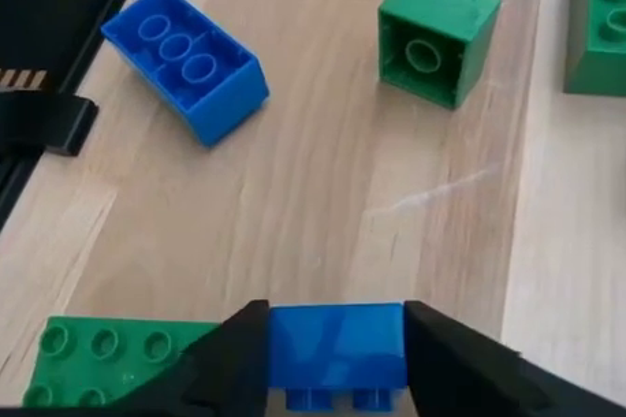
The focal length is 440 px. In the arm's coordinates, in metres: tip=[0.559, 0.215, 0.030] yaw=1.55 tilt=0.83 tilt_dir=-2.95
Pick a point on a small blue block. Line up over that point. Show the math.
Small blue block: pixel (336, 350)
Spot straight below the gripper: (344, 313)
Offset right in the image: about -0.002 m
Offset up in the image: about -0.011 m
Image right, in the arm's axes = (cos(yaw), sin(yaw)) = (cos(1.55), sin(1.55)) = (0.021, 1.000)
Image up, in the arm's axes = (-sin(yaw), cos(yaw)) = (-1.000, 0.021)
Move = offset right * image right + offset up * image up = -0.002 * (0.021, 1.000) + (-0.011) * (-1.000, 0.021) = (0.011, -0.002) m
Target = tip + move = (0.559, 0.215) + (0.011, -0.002) = (0.570, 0.213) m
Length of the move = sqrt(0.011^2 + (-0.002)^2) = 0.011 m
Lined up before the move (within 0.02 m)? 0.011 < 0.02, so yes
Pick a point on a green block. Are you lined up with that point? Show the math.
Green block: pixel (114, 360)
Spot straight below the gripper: (344, 313)
Offset right in the image: about -0.065 m
Offset up in the image: about -0.009 m
Image right, in the arm's axes = (cos(yaw), sin(yaw)) = (cos(1.55), sin(1.55)) = (0.021, 1.000)
Image up, in the arm's axes = (-sin(yaw), cos(yaw)) = (-1.000, 0.021)
Move = offset right * image right + offset up * image up = -0.065 * (0.021, 1.000) + (-0.009) * (-1.000, 0.021) = (0.008, -0.065) m
Target = tip + move = (0.559, 0.215) + (0.008, -0.065) = (0.567, 0.150) m
Length of the move = sqrt(0.008^2 + (-0.065)^2) = 0.065 m
Lined up (within 0.02 m)? 0.065 >= 0.02, so no
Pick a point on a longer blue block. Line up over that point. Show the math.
Longer blue block: pixel (186, 63)
Spot straight below the gripper: (344, 313)
Offset right in the image: about -0.051 m
Offset up in the image: about 0.090 m
Image right, in the arm's axes = (cos(yaw), sin(yaw)) = (cos(1.55), sin(1.55)) = (0.021, 1.000)
Image up, in the arm's axes = (-sin(yaw), cos(yaw)) = (-1.000, 0.021)
Move = offset right * image right + offset up * image up = -0.051 * (0.021, 1.000) + 0.090 * (-1.000, 0.021) = (-0.091, -0.049) m
Target = tip + move = (0.559, 0.215) + (-0.091, -0.049) = (0.468, 0.166) m
Length of the move = sqrt((-0.091)^2 + (-0.049)^2) = 0.103 m
Lined up before the move (within 0.02 m)? 0.103 >= 0.02, so no
